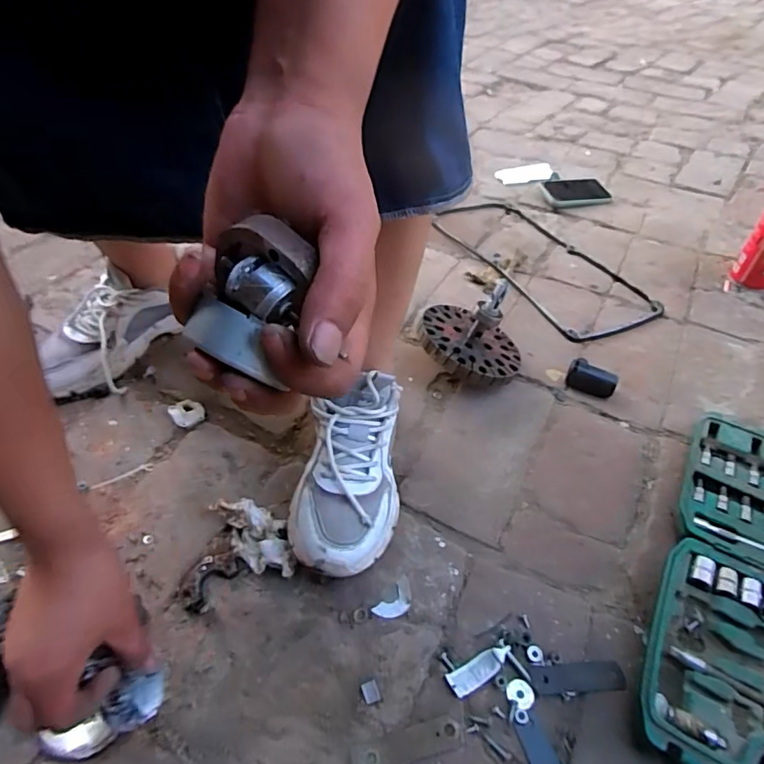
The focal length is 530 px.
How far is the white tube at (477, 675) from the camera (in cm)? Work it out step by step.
Opposite edges: (449, 687), (510, 649)
Actual span ≈ 6.1 cm
Span in the image = √((510 - 449)² + (687 - 649)²) = 72 px
Depth = focal length · actual span / span in the image = 530 · 6.1 / 72 = 44.9 cm
